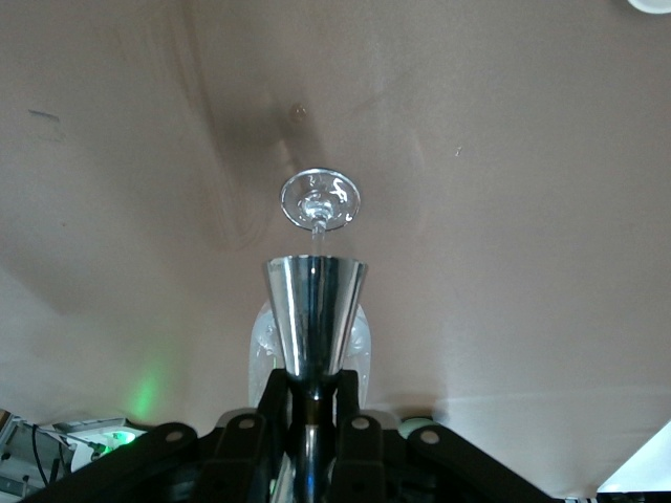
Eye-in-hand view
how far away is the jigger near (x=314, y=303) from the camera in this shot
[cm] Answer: 14.1 cm
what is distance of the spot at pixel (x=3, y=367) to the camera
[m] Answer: 0.607 m
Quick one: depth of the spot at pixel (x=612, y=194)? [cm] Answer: 34.7 cm
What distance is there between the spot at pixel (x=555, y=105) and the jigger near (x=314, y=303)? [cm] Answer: 25.2 cm
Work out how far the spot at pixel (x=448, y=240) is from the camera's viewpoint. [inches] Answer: 15.5 in
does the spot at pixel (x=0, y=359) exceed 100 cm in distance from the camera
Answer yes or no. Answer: No
